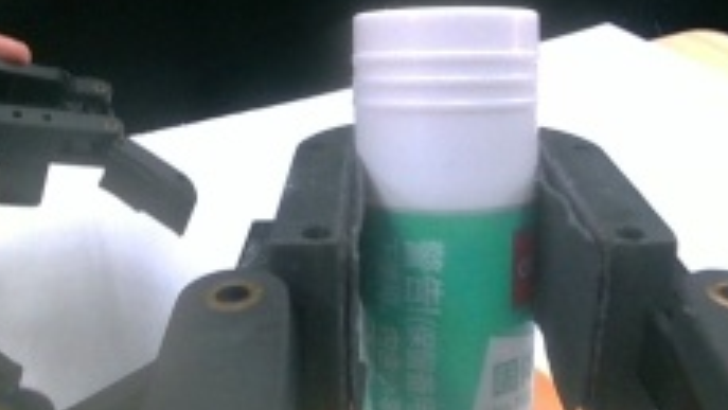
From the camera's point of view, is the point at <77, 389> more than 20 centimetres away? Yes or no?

yes

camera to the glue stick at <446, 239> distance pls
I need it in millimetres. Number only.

88

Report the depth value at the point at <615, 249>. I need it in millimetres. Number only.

70

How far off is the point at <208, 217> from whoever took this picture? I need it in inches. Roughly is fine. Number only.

14

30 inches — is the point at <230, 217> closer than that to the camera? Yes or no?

yes

